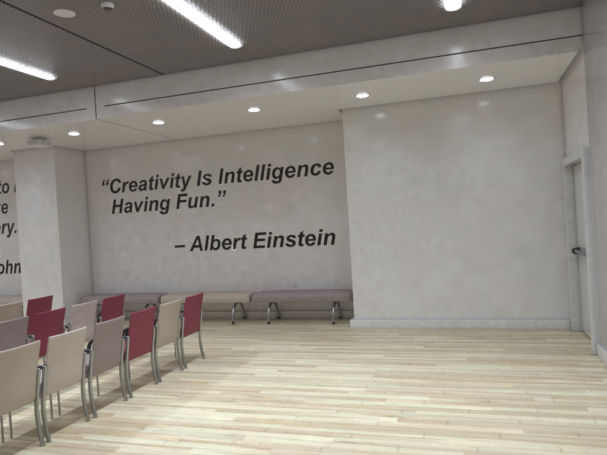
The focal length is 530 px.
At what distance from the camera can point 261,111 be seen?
26.7ft

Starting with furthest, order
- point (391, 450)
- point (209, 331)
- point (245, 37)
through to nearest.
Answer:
point (209, 331) > point (245, 37) > point (391, 450)

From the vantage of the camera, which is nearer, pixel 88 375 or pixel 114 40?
pixel 88 375

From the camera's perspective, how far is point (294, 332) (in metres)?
8.34

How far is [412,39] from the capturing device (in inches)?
258

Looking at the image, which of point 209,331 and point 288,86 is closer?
point 288,86

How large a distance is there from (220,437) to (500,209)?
5341 mm

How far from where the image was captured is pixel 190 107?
25.1ft

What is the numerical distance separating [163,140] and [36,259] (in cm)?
343

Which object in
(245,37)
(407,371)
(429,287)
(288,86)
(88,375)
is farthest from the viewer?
(429,287)

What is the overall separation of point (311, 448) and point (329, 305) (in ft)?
18.0

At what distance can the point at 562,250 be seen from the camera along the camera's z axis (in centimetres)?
750

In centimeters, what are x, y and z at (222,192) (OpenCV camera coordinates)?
(-155, -68, 1004)

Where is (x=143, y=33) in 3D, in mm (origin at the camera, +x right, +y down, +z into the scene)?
(-1829, -2228, 6017)

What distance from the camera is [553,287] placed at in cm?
755

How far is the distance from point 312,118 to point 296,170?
3.44 ft

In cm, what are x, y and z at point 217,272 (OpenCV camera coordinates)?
(-166, 86, 1012)

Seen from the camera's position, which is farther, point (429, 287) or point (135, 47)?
point (429, 287)

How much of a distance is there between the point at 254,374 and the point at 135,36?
4159 mm

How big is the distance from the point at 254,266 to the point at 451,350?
434 cm

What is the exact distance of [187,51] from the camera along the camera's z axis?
22.1 ft

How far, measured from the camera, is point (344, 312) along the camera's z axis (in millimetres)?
9313

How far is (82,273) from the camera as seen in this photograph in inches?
423
